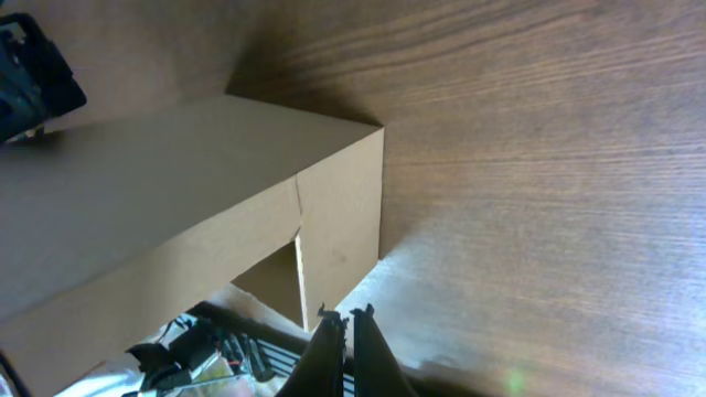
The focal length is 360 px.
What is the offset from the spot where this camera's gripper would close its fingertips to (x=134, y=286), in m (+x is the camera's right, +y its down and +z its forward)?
(-0.083, -0.001, 0.042)

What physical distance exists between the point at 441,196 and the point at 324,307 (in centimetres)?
12.2

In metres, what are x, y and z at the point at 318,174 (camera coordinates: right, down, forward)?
(-0.019, -0.014, 0.218)

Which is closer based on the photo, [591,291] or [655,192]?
[655,192]

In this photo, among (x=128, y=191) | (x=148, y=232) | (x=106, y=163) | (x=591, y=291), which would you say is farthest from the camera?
(x=591, y=291)

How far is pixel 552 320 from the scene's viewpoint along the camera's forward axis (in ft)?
0.842

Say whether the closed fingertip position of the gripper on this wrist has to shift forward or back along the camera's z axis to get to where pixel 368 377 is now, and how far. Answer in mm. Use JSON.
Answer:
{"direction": "back", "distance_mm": 34}

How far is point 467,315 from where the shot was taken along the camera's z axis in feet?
0.990

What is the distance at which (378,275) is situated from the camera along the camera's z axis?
1.128 feet

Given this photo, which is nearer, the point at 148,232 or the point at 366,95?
the point at 148,232

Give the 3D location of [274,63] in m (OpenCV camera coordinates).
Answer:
(-0.066, -0.116, 0.310)

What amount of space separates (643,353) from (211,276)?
27.0 centimetres

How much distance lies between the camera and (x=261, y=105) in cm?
33.3

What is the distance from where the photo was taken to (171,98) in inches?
16.88

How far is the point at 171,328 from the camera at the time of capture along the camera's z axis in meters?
0.683

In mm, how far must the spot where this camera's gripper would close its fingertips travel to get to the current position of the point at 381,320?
295

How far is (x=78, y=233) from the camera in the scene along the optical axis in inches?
5.75

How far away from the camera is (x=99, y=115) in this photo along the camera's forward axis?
57.8 cm

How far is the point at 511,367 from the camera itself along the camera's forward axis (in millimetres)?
297

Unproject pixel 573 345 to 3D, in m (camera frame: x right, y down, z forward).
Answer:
(0.161, 0.107, 0.255)

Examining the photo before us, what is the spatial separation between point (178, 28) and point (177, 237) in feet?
1.018

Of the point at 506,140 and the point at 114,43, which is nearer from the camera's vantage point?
the point at 506,140

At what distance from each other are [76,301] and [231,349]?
1.686 feet

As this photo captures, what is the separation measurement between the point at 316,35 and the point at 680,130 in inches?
9.09

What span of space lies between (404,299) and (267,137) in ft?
0.645

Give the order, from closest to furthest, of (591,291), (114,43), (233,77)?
(591,291), (233,77), (114,43)

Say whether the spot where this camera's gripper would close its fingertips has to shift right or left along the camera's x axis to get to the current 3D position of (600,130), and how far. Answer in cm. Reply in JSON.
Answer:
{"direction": "right", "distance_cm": 13.6}
